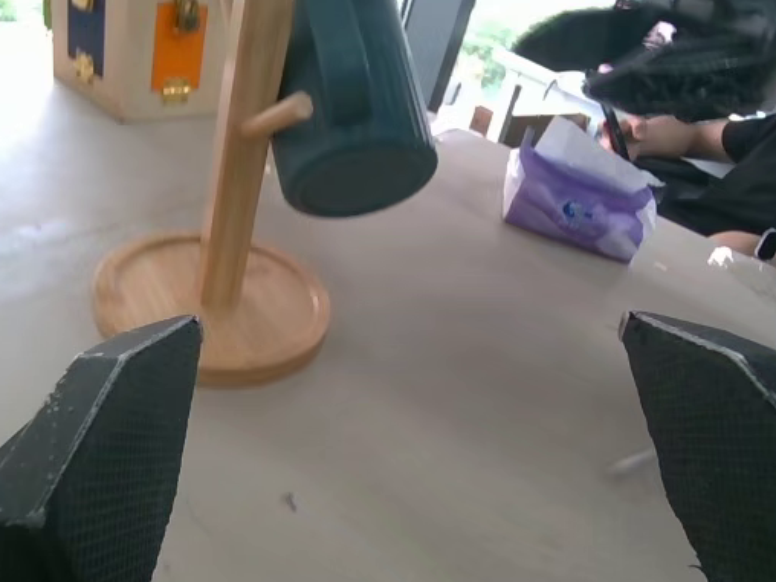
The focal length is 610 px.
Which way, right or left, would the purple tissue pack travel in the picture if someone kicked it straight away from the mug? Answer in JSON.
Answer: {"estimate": "right"}
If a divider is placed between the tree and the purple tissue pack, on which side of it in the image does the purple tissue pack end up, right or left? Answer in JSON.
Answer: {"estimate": "right"}
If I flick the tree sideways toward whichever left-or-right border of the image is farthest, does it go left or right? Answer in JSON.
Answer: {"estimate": "right"}
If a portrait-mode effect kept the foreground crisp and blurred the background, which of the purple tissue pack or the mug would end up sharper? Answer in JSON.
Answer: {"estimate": "the mug"}
